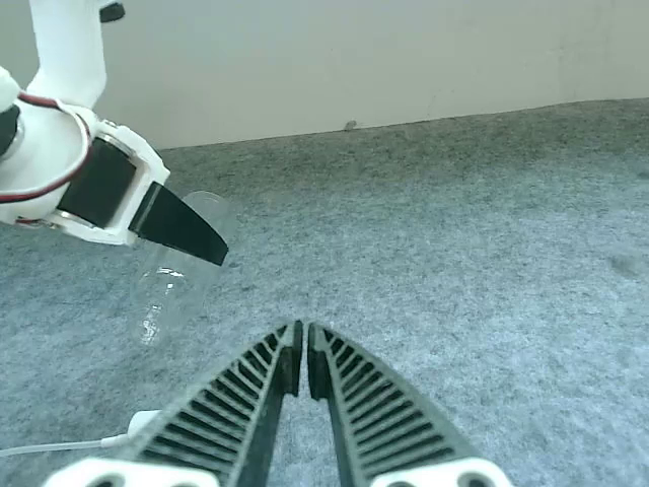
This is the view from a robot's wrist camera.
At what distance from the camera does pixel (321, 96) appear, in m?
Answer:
From where the picture was taken, pixel (321, 96) is about 0.427 metres away.
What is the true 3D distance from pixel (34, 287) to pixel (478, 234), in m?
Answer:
Taking depth into account, pixel (34, 287) and pixel (478, 234) are 0.304 metres apart.
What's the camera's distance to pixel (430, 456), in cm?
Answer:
Pixel (430, 456) sits 8.1 centimetres from the camera.
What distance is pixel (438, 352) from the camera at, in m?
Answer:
The z-distance from the camera to pixel (438, 352) is 0.239 metres.
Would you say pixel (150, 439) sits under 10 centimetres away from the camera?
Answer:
Yes.
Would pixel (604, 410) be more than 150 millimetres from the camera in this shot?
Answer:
Yes.
